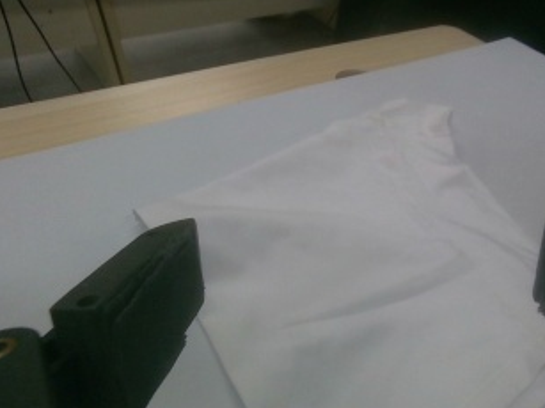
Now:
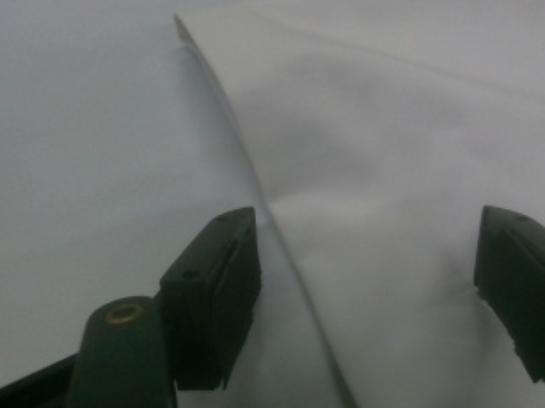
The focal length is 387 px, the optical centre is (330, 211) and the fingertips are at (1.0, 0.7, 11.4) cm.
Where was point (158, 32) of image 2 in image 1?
[125, 218]
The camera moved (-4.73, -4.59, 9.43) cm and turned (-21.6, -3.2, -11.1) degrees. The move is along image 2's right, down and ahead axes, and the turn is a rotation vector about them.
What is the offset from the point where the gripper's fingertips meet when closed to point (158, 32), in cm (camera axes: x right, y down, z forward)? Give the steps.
Match in image 1: (125, 218)
Lens distortion: small
Corrected for the turn = (125, 218) rotated by (21.6, 3.2, 11.1) degrees = (153, 27)
Shift in x = 153 − 158 = -5 px, too small to triangulate
Estimated depth ≈ 12.6 cm
Right of the camera = (x − centre x) × depth / focal length = (158 − 330) × 12.6 / 387 = -5.6 cm
Down from the camera = (y − centre y) × depth / focal length = (32 − 211) × 12.6 / 387 = -5.8 cm
From the fingertips = (right, down, depth) − fingertips = (-5.6, -5.8, 12.6) − (1.0, 0.7, 11.4) = (-6.6, -6.5, 1.2) cm
Between the fingers? no
